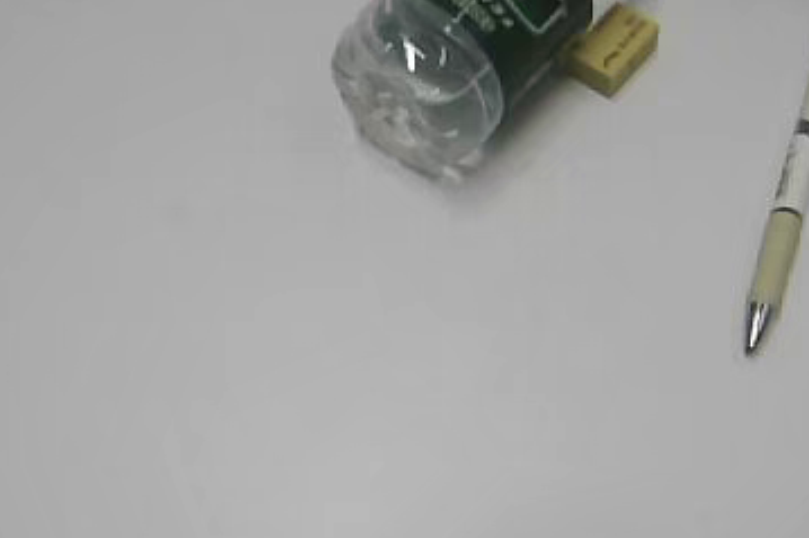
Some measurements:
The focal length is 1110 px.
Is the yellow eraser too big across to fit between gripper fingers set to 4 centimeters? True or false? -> false
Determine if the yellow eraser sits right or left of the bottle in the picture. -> right
